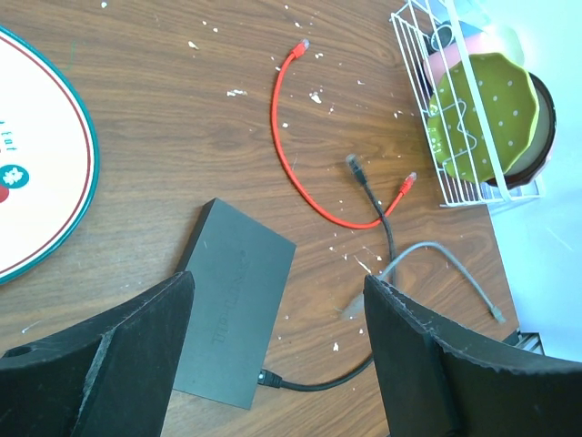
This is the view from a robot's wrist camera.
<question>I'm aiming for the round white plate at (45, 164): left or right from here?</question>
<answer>left</answer>
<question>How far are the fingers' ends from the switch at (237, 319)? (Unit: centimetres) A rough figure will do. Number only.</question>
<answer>18</answer>
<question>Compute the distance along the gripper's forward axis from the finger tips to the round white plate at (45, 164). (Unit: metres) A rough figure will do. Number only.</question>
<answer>0.12</answer>
